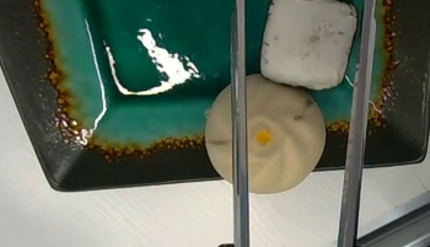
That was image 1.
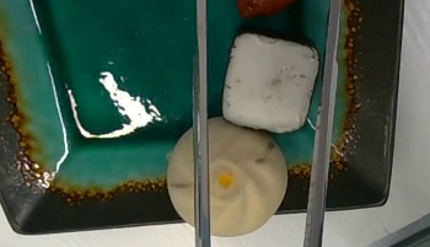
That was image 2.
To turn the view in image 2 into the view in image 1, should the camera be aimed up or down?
down
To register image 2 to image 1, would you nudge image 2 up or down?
up
